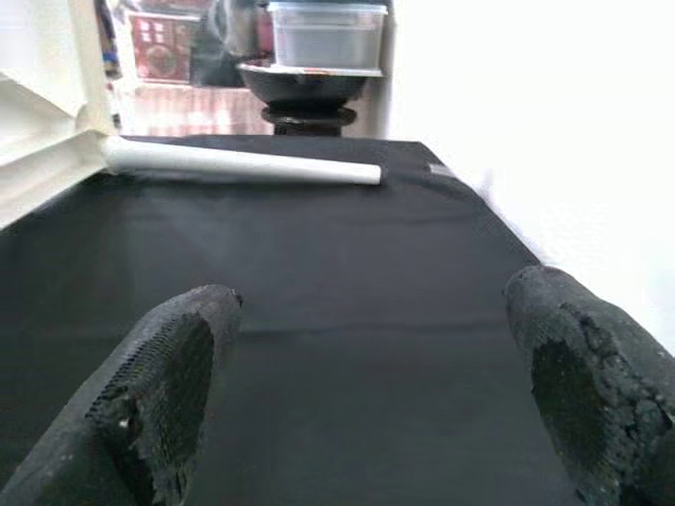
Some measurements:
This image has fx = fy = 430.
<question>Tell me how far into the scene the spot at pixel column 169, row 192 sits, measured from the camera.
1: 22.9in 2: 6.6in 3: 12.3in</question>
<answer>1</answer>
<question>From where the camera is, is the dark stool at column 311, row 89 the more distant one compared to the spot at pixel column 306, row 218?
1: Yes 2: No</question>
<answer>1</answer>
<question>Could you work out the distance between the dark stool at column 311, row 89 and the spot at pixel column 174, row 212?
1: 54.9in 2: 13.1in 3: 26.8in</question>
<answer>3</answer>
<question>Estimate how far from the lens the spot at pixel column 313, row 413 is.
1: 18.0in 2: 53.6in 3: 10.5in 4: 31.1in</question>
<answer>3</answer>
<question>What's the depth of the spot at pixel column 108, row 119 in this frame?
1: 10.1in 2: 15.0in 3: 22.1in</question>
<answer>3</answer>
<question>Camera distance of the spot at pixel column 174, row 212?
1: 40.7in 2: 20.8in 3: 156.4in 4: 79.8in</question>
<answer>2</answer>
